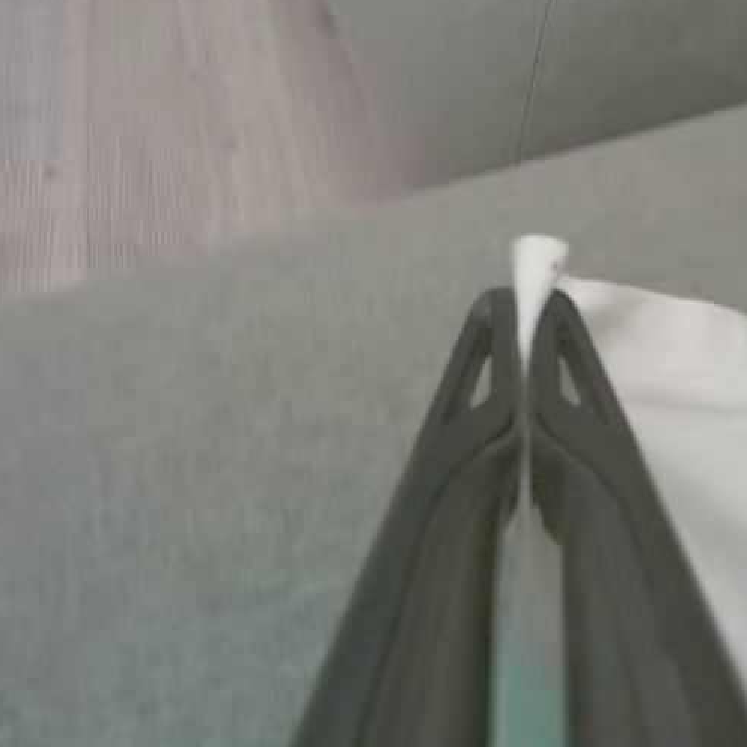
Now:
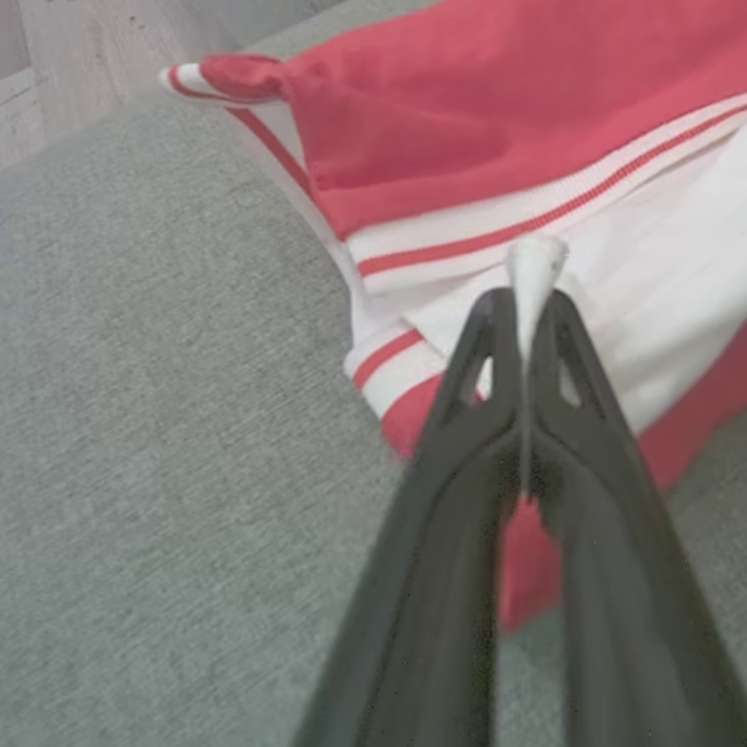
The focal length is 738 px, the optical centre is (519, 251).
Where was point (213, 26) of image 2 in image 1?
out of view
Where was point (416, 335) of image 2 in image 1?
out of view
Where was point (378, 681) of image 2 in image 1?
on the gripper
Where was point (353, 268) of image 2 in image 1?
out of view
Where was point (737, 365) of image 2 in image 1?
out of view
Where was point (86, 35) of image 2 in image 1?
out of view
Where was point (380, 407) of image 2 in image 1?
out of view
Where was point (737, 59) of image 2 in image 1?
out of view
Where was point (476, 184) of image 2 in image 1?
out of view
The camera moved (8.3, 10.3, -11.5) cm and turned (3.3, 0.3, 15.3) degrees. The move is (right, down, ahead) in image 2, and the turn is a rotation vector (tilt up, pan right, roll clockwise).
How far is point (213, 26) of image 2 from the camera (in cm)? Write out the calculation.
Same point in image 1: out of view, so can't triangulate
Estimated depth ≈ 95.0 cm
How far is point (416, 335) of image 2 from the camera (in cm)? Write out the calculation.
Same point in image 1: out of view, so can't triangulate
Estimated depth ≈ 15.3 cm
